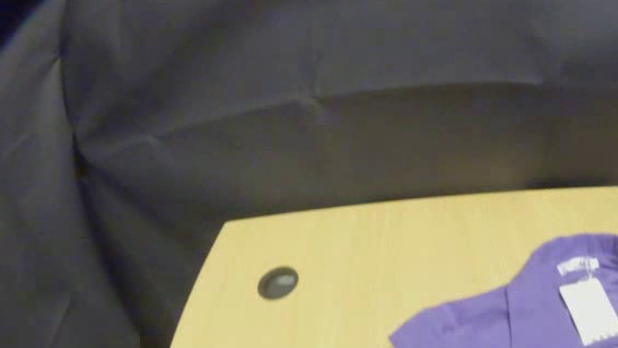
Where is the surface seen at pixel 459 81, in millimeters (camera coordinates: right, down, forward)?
(190, -152, 435)

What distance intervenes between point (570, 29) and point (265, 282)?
0.595 m

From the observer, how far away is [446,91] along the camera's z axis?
45.0 centimetres

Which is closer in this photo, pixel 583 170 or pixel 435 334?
pixel 435 334

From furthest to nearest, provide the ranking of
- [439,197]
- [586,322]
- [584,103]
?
[439,197] → [584,103] → [586,322]

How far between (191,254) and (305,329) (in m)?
0.514

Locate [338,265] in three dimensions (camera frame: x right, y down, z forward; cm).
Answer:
(4.0, 15.0, 49.5)

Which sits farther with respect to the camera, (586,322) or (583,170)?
(583,170)

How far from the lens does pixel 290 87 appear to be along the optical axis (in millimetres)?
508

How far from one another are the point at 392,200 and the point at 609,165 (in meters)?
0.388

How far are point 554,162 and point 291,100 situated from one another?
423 mm

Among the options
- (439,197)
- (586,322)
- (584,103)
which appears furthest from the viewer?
(439,197)

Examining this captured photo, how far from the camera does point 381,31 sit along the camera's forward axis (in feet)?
1.413

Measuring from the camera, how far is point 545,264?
0.322 meters

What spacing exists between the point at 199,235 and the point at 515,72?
71.2 cm

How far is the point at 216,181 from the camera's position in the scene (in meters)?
0.660

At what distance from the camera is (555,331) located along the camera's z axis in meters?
0.246

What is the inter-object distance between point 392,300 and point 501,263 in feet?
0.510

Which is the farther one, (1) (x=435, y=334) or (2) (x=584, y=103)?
(2) (x=584, y=103)

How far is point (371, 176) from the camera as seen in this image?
0.574m

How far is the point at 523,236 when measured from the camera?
1.348 feet

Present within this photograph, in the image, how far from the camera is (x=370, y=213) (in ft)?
1.920

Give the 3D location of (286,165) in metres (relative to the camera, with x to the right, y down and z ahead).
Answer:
(-0.040, -0.017, 0.601)
